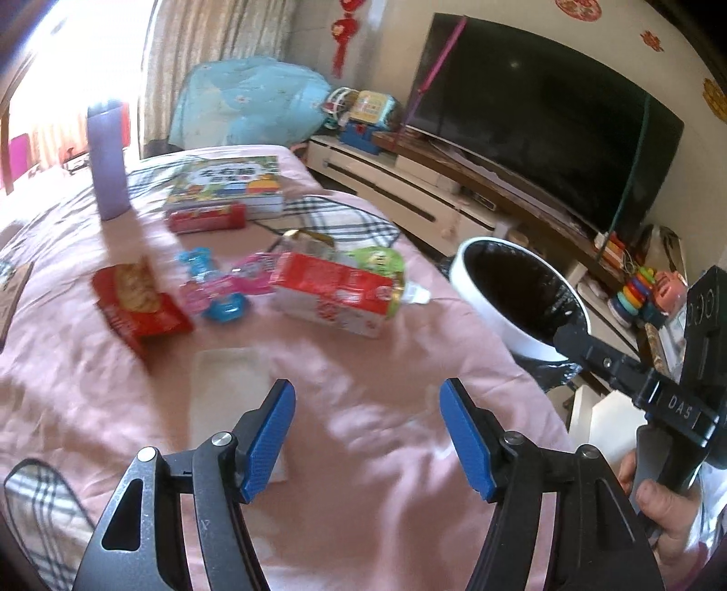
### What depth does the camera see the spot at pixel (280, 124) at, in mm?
Approximately 1251 mm.

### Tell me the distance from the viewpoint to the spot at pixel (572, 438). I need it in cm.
Depth: 61.7 cm.

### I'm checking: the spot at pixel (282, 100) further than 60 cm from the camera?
Yes

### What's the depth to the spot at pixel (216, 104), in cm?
112.9 cm, roughly.

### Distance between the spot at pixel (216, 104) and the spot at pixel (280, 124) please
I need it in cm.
Around 45.7 cm, point to point.

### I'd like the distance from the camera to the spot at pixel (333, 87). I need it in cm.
131.6 cm.

